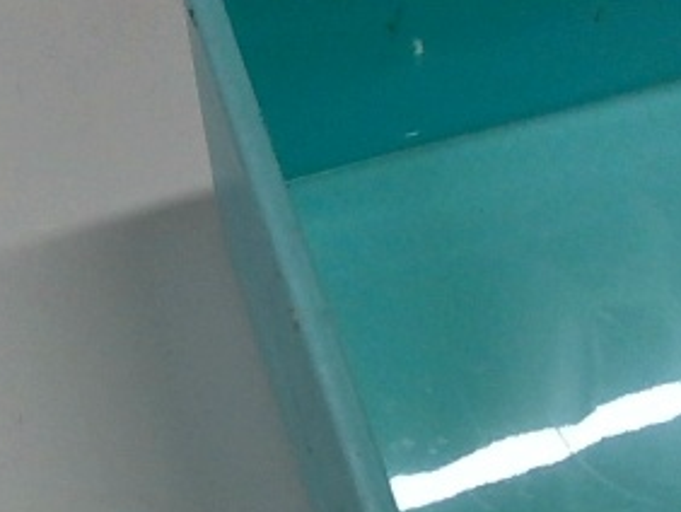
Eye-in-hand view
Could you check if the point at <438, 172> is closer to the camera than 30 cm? yes
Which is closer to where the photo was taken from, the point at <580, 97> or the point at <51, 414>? point at <51, 414>
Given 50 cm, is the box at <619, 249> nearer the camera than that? yes
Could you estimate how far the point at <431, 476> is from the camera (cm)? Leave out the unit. 19.3
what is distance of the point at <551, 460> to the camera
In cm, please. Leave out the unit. 19.8
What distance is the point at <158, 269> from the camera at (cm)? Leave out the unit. 21.1
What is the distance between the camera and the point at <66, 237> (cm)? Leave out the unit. 21.3
